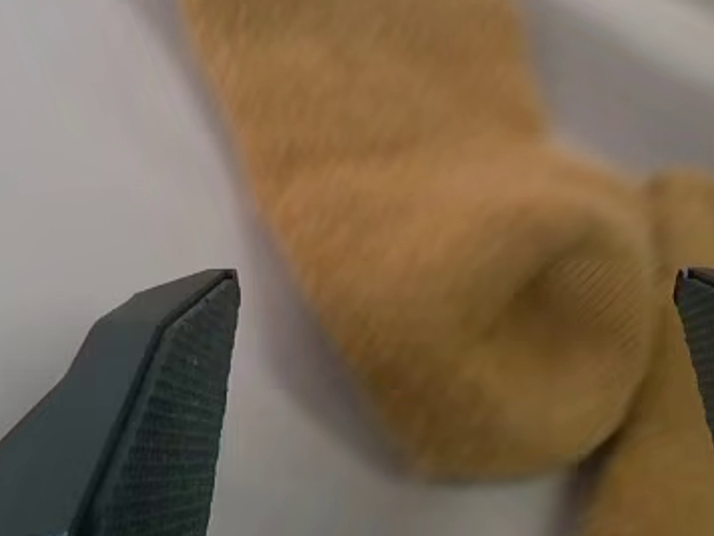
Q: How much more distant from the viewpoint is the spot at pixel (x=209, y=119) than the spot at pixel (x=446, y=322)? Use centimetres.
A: 2.8 centimetres
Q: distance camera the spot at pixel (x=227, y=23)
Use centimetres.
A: 14.9 centimetres
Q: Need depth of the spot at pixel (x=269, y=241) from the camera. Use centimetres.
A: 13.6 centimetres
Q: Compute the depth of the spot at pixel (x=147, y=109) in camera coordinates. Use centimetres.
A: 14.4 centimetres
